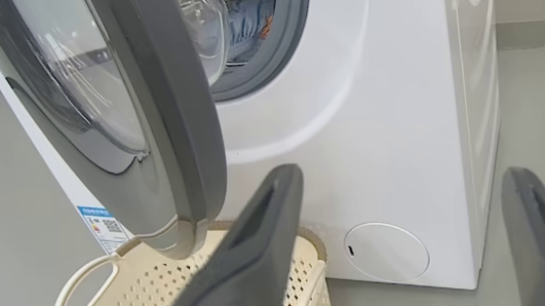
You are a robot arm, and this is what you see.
| nearer the camera, the round hatch seen at column 388, row 252 or pixel column 364, row 126 | Pixel column 364, row 126 |
| the clothes seen at column 246, row 18 range from camera | 60.6 cm |
| pixel column 351, row 139 vs pixel column 130, row 33 closest | Pixel column 130, row 33 |
| pixel column 416, row 145 vs pixel column 502, row 4 nearer | Pixel column 416, row 145 |
| depth diff pixel column 20, row 21 - pixel column 386, row 108 | 12.6 cm |
| direct distance pixel column 20, row 21–pixel column 364, row 126 | 38.3 cm |
